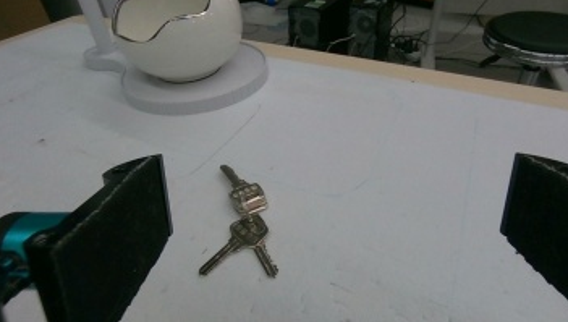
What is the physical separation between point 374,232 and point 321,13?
4.945ft

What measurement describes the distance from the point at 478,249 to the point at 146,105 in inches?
12.64

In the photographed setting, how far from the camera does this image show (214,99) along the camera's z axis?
0.36m

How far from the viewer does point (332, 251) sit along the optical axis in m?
0.23

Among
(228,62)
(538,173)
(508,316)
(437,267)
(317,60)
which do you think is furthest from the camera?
(317,60)

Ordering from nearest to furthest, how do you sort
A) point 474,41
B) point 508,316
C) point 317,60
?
point 508,316, point 317,60, point 474,41

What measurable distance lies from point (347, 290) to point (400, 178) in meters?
0.11

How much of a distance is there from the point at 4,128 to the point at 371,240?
0.37m

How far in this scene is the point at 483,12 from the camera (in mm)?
1961

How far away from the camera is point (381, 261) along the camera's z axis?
21.8 centimetres

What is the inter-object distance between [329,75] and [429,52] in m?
1.63

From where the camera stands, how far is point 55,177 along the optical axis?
0.978 ft

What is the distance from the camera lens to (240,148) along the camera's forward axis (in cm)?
31.3

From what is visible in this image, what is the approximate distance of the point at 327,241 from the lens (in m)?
0.23

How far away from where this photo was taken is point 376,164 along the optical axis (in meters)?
0.29

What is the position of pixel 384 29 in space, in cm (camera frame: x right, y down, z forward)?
(50.6, -66.0, 173.4)

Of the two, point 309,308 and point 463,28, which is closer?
point 309,308

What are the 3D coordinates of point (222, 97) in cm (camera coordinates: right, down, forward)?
(-6.2, -6.5, 36.1)

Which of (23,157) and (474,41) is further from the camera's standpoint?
(474,41)

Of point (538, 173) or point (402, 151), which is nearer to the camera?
point (538, 173)

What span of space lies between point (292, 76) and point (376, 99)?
105 mm

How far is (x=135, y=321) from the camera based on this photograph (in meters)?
0.20

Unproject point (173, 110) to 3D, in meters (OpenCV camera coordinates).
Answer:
(-0.111, -0.051, 0.358)
